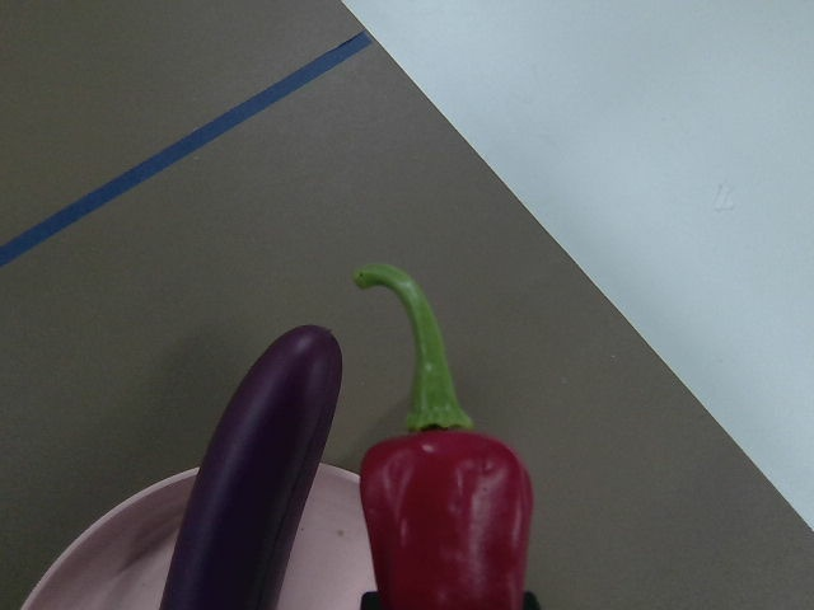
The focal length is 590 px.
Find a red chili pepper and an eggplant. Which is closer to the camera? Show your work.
Red chili pepper: at (448, 501), depth ≈ 12.6 cm
Eggplant: at (267, 445), depth ≈ 20.7 cm
Compare the depths: 12.6 < 20.7
Closer to the camera: red chili pepper
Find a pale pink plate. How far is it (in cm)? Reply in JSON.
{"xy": [115, 566], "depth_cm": 24.6}
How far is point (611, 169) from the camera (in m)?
0.432
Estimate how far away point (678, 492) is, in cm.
27.6
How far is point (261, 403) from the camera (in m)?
0.209
